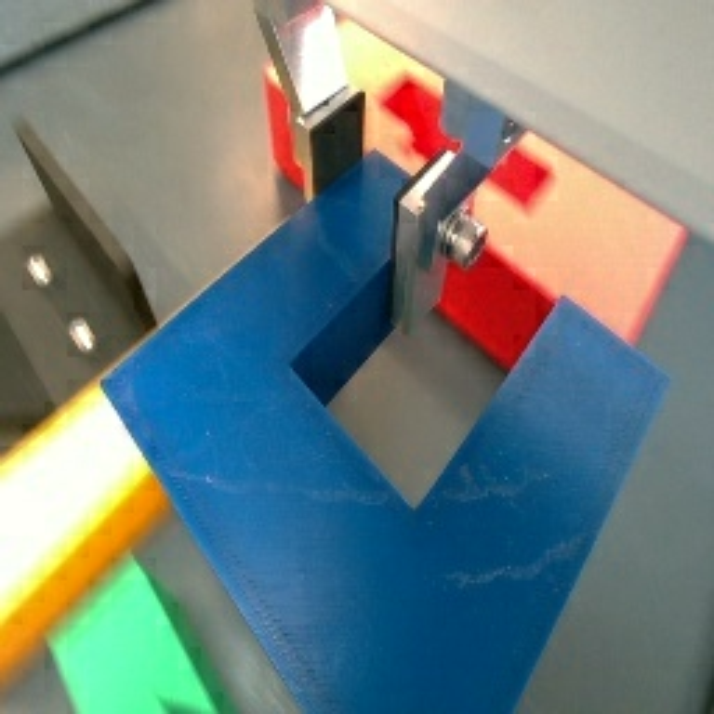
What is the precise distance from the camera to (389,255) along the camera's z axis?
0.441 feet

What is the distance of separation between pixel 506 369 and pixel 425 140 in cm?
12.7

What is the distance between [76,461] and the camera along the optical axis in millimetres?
173

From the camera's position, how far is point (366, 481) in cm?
10.1

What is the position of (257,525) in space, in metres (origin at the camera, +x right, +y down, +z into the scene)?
(-0.020, 0.028, 0.097)

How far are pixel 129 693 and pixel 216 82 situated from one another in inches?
13.22

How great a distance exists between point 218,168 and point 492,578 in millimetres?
284

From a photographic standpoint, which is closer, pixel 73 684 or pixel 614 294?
pixel 73 684

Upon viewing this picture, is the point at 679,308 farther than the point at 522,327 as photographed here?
Yes

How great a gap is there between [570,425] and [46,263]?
28.3 cm

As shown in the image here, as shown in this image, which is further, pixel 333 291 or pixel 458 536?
pixel 333 291

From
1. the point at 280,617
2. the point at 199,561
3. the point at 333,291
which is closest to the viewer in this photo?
the point at 280,617

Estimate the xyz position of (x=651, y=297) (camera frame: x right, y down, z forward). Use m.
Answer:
(0.138, -0.020, 0.198)

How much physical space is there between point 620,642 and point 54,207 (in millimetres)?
358

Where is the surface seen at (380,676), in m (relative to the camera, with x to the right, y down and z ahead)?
(0.006, 0.047, 0.084)

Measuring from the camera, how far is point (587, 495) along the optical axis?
0.101m

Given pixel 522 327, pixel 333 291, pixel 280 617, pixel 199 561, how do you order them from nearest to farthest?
pixel 280 617
pixel 333 291
pixel 199 561
pixel 522 327

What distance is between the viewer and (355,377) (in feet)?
0.781

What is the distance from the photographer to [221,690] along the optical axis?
0.166 metres

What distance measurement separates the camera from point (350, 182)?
153 millimetres

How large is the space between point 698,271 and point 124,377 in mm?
335

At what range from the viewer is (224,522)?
97 millimetres

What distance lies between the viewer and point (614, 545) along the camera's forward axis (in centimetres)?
20.2
